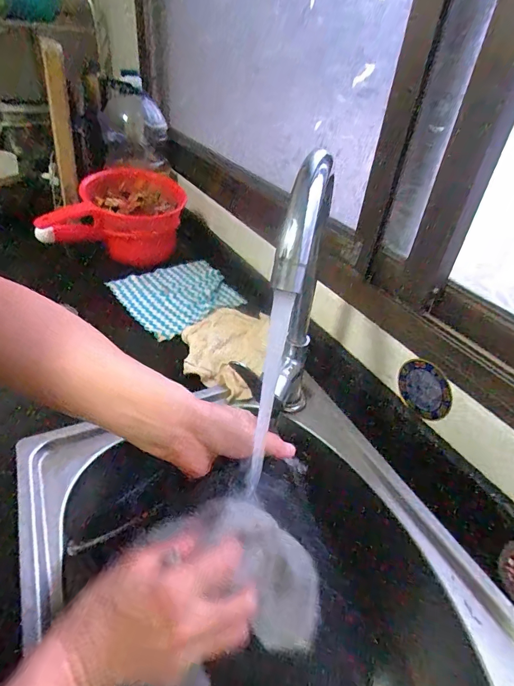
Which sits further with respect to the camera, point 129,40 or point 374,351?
point 129,40

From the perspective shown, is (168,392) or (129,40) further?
(129,40)

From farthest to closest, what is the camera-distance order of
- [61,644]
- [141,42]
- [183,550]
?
[141,42], [183,550], [61,644]

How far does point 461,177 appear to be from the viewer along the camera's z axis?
43.1 cm

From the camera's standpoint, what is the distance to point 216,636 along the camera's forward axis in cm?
25.5

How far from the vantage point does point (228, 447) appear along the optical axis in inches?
12.05

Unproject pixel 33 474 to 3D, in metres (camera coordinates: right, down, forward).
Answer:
(-0.245, 0.144, 0.427)

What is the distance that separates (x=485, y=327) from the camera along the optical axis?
44.0cm

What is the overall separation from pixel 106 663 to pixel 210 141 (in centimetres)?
90.1

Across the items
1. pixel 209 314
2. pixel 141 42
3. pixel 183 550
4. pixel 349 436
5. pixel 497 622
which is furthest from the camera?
pixel 141 42

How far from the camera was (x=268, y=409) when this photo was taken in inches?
12.15

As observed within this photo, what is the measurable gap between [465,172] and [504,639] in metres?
0.453

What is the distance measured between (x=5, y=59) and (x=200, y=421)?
1172 millimetres

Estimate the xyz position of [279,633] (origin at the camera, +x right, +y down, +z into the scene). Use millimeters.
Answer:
(18, 231, 310)

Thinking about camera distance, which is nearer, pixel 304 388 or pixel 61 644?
pixel 61 644

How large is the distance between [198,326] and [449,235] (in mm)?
406

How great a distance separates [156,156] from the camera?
1016 mm

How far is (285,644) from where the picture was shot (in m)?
0.311

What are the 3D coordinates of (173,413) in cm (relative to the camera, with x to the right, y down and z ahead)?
(-6.3, 5.3, 29.4)

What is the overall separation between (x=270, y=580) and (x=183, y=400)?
0.500 feet

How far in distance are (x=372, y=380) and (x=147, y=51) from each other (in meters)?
1.045

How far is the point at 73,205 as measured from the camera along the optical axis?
754 mm

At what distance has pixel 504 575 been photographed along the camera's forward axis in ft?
1.264
